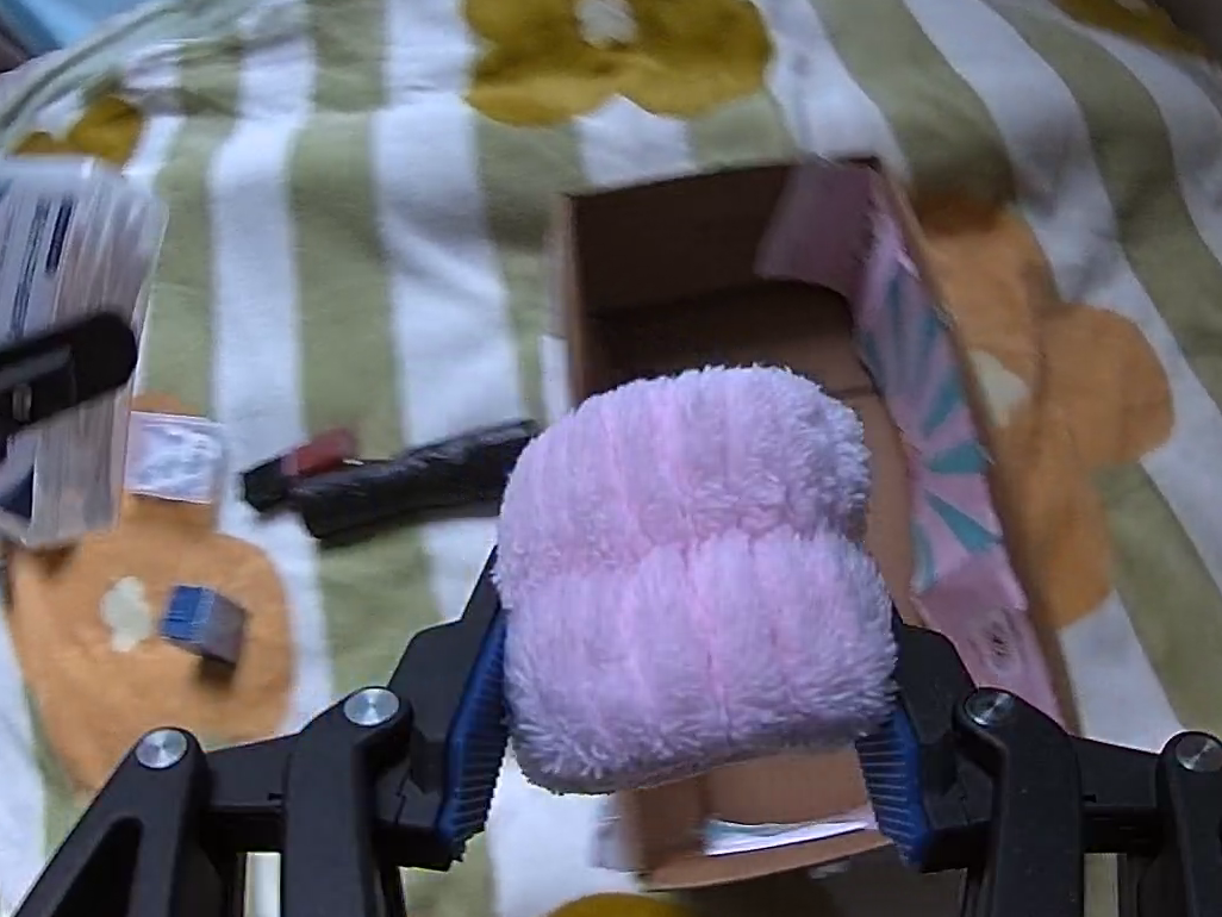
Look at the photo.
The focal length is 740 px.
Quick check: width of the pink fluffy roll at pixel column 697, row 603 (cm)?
5
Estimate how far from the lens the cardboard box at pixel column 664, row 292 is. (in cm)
42
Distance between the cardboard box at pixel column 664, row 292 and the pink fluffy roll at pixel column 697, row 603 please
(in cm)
34
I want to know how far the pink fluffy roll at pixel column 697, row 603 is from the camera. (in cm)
9
